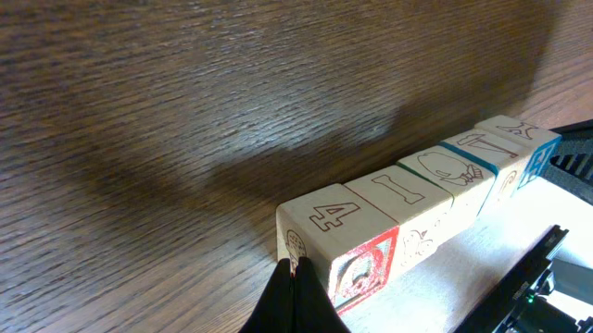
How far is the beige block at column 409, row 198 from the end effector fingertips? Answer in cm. 4.8
